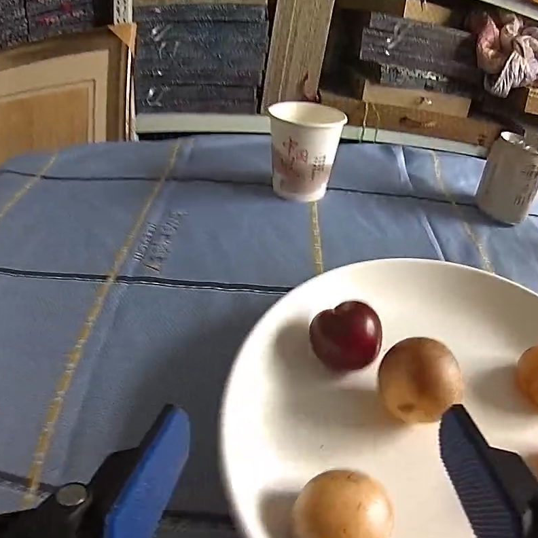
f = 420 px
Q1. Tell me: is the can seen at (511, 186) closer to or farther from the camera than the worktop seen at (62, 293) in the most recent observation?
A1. farther

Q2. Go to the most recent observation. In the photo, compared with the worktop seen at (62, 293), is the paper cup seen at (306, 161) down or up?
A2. up

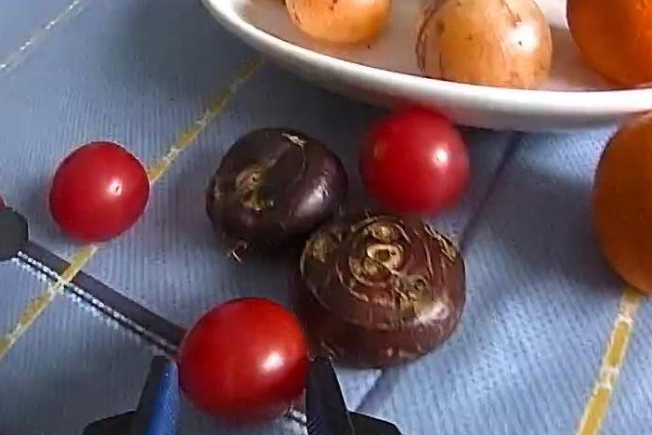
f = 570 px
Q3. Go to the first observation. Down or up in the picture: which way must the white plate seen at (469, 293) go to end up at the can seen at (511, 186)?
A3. up

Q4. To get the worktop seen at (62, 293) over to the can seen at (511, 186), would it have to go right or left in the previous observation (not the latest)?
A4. right

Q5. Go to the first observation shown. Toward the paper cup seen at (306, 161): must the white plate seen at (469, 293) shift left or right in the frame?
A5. left

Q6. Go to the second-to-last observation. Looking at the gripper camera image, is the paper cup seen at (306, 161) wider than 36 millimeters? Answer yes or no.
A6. yes

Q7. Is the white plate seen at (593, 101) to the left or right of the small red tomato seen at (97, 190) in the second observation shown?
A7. right

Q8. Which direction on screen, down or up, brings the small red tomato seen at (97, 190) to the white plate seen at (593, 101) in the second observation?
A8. up

